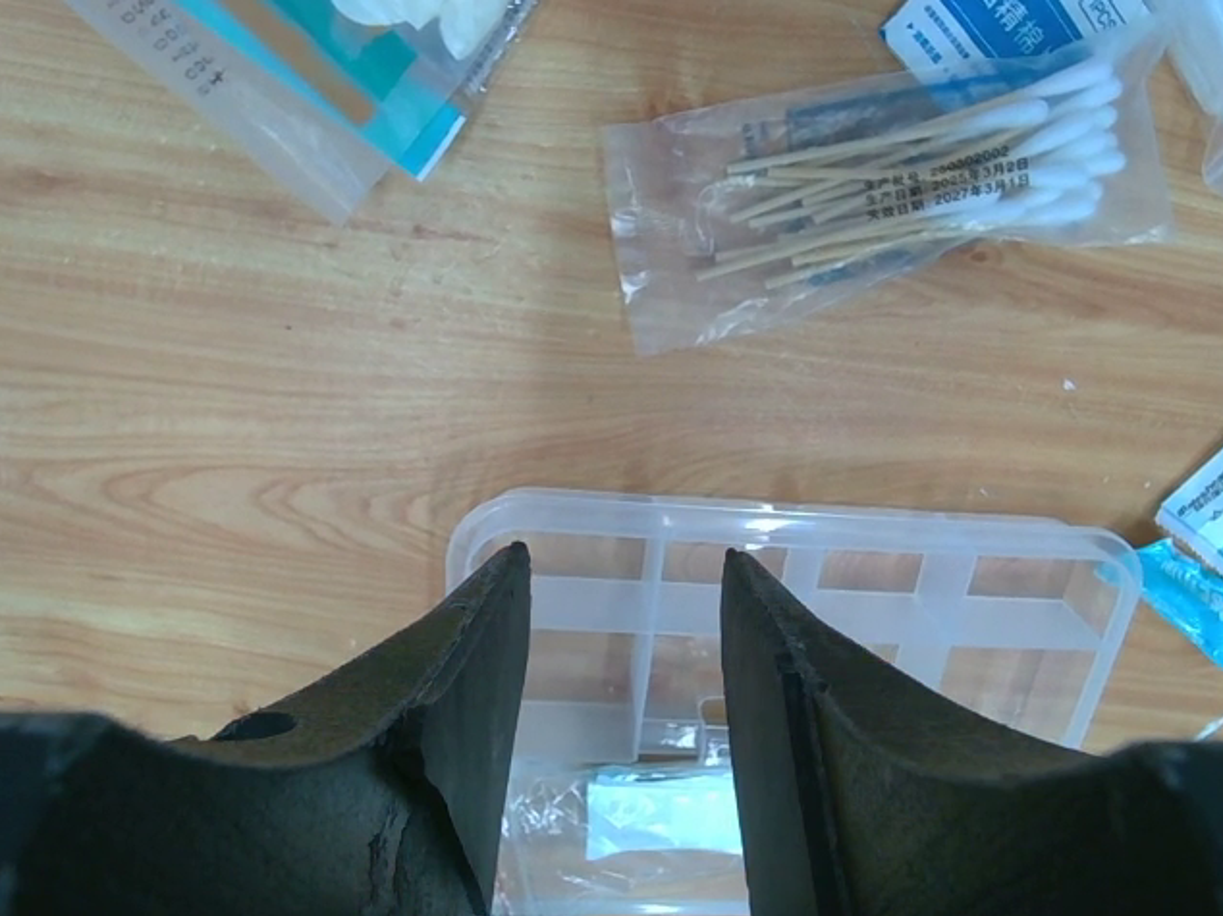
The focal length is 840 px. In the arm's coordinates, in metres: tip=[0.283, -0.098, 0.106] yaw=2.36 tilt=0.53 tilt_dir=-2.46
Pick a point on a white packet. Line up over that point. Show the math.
White packet: at (965, 191)
Going straight down, the gripper lands at: (603, 410)
Error right in the image ~ 0.087 m
Error up in the image ~ 0.062 m
Image right, in the arm's axes = (cos(yaw), sin(yaw)) = (cos(2.36), sin(2.36)) = (-0.710, 0.704)
Image up, in the arm's axes = (-sin(yaw), cos(yaw)) = (-0.704, -0.710)
Move = error right * image right + error up * image up = 0.087 * (-0.710, 0.704) + 0.062 * (-0.704, -0.710) = (-0.105, 0.017) m
Target = tip + move = (0.283, -0.098) + (-0.105, 0.017) = (0.178, -0.081) m
Distance to move = sqrt((-0.105)**2 + 0.017**2) = 0.106 m
Lined up already (within 0.02 m)? 0.106 >= 0.02, so no
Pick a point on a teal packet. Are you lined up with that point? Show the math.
Teal packet: at (1191, 596)
Going straight down, the gripper lands at: (603, 410)
Error right in the image ~ 0.195 m
Error up in the image ~ -0.064 m
Image right, in the arm's axes = (cos(yaw), sin(yaw)) = (cos(2.36), sin(2.36)) = (-0.710, 0.704)
Image up, in the arm's axes = (-sin(yaw), cos(yaw)) = (-0.704, -0.710)
Move = error right * image right + error up * image up = 0.195 * (-0.710, 0.704) + (-0.064) * (-0.704, -0.710) = (-0.093, 0.183) m
Target = tip + move = (0.283, -0.098) + (-0.093, 0.183) = (0.190, 0.085) m
Distance to move = sqrt((-0.093)**2 + 0.183**2) = 0.205 m
Lined up (within 0.02 m)? 0.205 >= 0.02, so no
